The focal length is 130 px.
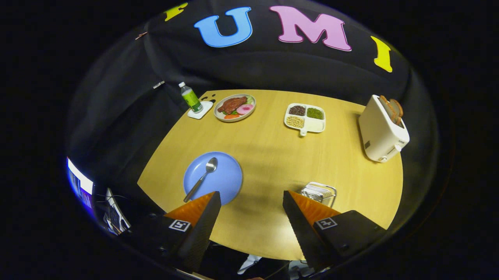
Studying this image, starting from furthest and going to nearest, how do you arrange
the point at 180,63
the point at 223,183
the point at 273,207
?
the point at 180,63
the point at 223,183
the point at 273,207

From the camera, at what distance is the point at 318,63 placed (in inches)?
16.83

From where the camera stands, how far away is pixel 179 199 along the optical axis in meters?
0.36

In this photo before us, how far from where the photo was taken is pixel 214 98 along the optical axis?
729 millimetres

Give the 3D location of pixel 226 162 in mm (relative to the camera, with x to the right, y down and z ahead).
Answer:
(-87, 67, 406)

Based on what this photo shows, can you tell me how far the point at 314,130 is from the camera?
1.343 feet

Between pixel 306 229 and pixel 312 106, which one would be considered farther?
pixel 312 106

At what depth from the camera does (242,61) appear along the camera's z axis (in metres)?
0.55

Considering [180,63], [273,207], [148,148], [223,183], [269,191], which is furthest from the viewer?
[148,148]

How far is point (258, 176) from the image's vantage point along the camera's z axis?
366 mm

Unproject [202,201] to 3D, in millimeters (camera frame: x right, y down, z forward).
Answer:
(-52, 67, 112)

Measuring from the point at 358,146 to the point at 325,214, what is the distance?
40.6 cm

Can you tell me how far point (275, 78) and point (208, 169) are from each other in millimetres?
610

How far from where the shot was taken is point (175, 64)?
0.60 metres

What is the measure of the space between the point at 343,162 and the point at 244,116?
419 millimetres

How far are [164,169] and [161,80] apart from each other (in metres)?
0.87

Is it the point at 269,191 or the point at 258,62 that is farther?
the point at 258,62

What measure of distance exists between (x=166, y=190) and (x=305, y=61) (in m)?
0.90

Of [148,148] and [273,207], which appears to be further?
[148,148]

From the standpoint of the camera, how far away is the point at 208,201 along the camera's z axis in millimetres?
114

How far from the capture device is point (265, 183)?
0.35 m

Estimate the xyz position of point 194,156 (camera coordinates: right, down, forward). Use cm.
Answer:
(-23.1, 4.9, 46.3)

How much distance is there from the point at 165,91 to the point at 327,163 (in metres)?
1.21
